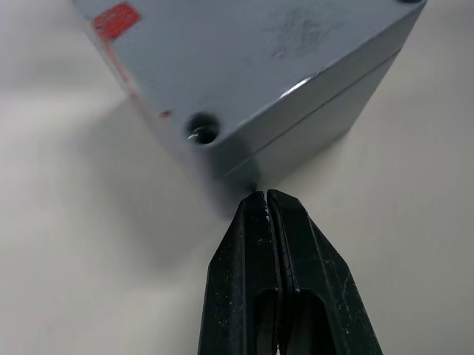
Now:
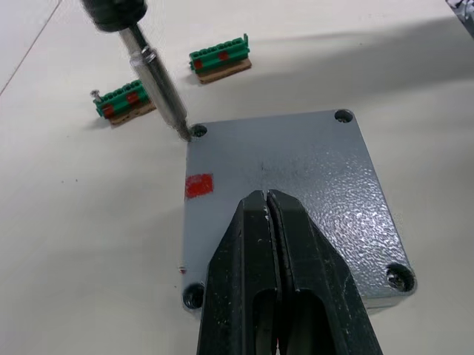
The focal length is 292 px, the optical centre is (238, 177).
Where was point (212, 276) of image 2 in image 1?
on the gripper
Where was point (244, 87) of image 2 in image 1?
out of view
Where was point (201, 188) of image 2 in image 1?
moved
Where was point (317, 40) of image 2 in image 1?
out of view
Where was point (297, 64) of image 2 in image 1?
out of view
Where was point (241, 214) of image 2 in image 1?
on the gripper
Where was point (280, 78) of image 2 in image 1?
out of view
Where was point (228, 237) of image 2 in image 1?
on the gripper
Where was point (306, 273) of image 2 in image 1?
on the gripper
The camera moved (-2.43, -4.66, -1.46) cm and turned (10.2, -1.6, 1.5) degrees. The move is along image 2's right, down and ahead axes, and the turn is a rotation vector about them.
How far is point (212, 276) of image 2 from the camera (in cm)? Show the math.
In image 1: it moves with the camera, so can't triangulate
Depth ≈ 6.2 cm
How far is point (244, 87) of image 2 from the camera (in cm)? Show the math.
In image 1: out of view, so can't triangulate
Depth ≈ 20.7 cm
